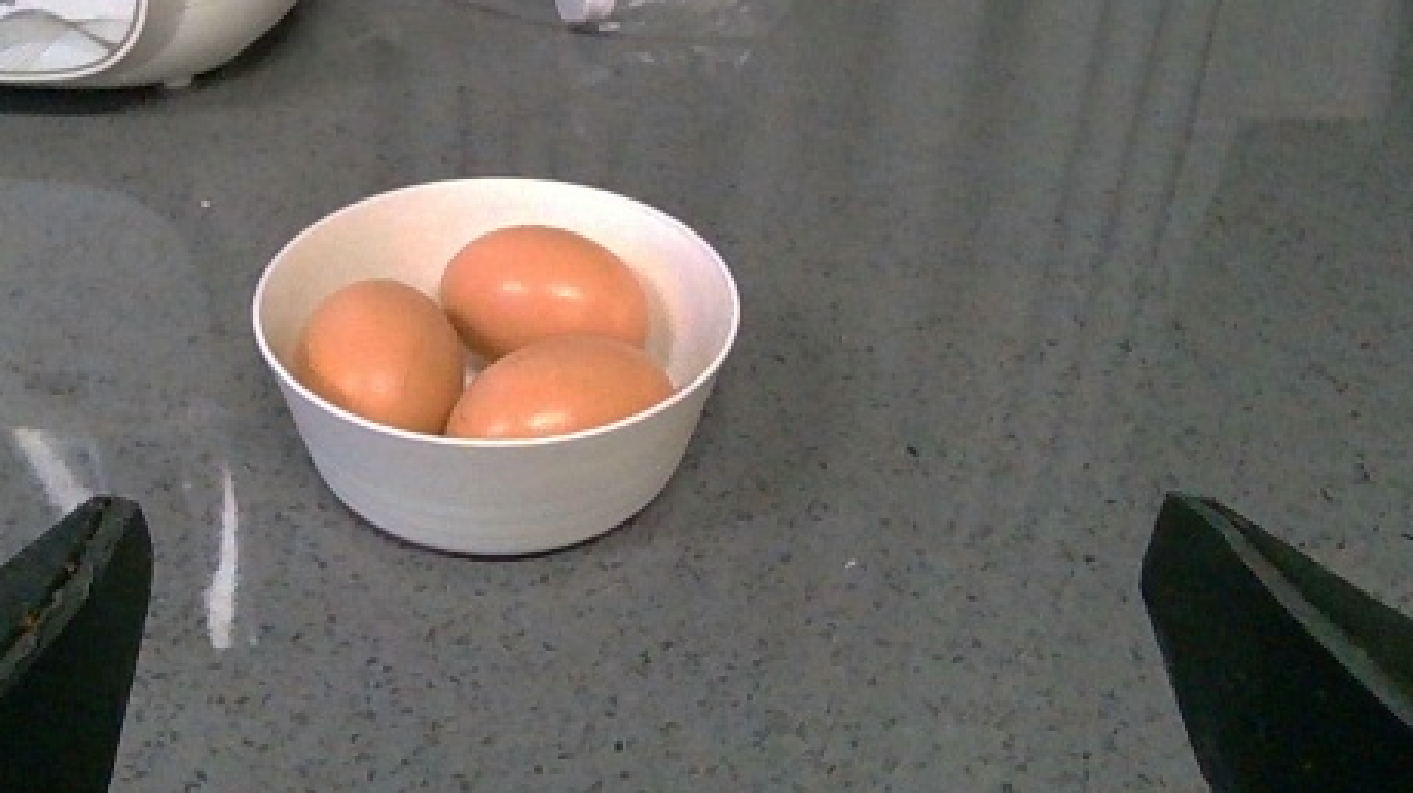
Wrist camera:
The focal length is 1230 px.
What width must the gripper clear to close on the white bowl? 10.7 cm
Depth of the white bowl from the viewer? 26.5 cm
